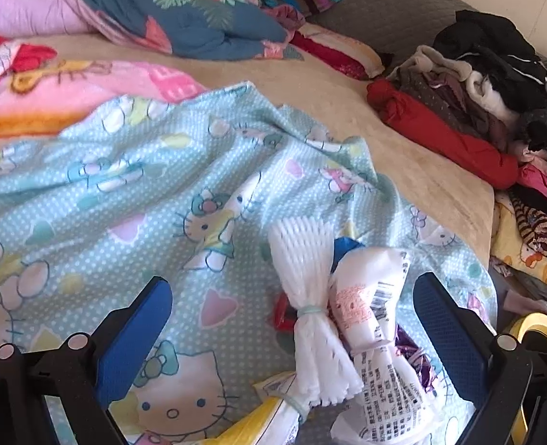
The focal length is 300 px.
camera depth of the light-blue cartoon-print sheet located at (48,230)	203 mm
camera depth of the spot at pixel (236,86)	430 mm
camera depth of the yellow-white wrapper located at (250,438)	130 mm
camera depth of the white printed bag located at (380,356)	169 mm
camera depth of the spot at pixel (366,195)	395 mm
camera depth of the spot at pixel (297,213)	330 mm
